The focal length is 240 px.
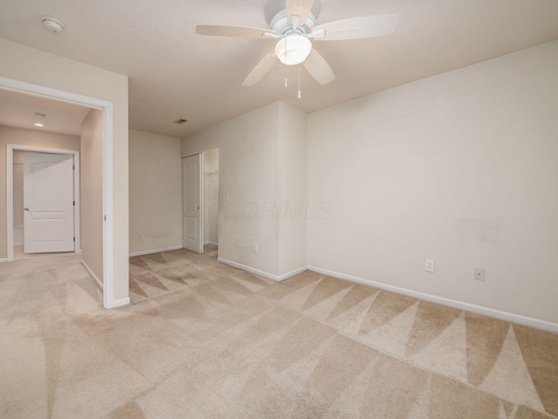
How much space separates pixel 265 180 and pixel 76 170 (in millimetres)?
4290

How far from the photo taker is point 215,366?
5.47 feet

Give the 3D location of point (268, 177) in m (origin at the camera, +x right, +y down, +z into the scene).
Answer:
(-0.17, -0.47, 3.54)

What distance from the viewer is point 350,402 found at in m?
1.42

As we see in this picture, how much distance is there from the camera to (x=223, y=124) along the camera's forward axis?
167 inches

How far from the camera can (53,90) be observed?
6.96ft

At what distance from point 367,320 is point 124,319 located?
2.32 metres

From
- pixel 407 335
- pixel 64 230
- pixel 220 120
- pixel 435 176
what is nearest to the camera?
pixel 407 335

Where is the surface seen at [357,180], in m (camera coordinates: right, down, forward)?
(1.05, -0.40, 3.35)

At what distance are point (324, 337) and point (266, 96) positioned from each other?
2.83 metres

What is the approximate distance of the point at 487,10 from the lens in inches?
69.7

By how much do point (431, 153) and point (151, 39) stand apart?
2958 millimetres

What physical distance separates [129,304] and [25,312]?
38.1 inches

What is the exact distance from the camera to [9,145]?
4212mm

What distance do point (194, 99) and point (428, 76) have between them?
280 cm

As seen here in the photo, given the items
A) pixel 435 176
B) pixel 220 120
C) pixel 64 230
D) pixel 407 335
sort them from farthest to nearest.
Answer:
pixel 64 230
pixel 220 120
pixel 435 176
pixel 407 335

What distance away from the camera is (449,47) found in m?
2.21

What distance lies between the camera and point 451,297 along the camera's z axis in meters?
2.69

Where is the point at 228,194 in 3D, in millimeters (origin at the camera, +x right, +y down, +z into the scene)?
(-906, -256, 4233)

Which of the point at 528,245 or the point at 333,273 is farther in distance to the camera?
the point at 333,273

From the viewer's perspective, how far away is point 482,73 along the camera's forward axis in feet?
8.13

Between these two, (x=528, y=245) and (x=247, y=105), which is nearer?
(x=528, y=245)

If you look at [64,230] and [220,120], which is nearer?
[220,120]
